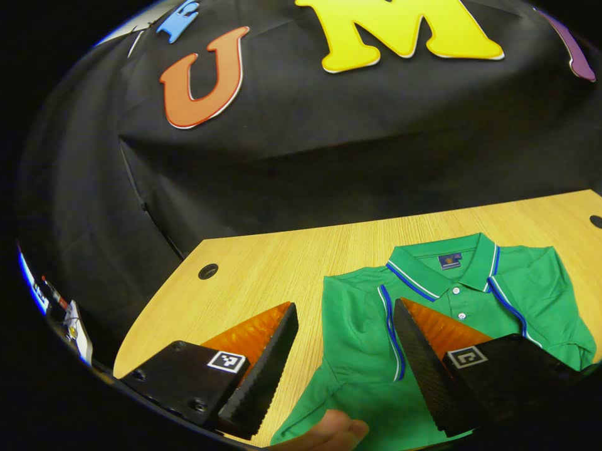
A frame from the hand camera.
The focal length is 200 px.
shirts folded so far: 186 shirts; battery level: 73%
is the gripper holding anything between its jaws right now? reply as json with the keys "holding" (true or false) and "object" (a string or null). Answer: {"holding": false, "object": null}
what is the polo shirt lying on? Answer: the wooden table
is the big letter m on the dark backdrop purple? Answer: no, the big letter m is yellow.
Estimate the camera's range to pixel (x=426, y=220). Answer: 33.7 centimetres.
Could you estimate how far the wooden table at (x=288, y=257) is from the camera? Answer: 38.6 centimetres.
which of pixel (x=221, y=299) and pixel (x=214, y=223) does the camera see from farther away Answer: Pixel (x=214, y=223).
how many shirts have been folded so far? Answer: 186 shirts have been folded so far.
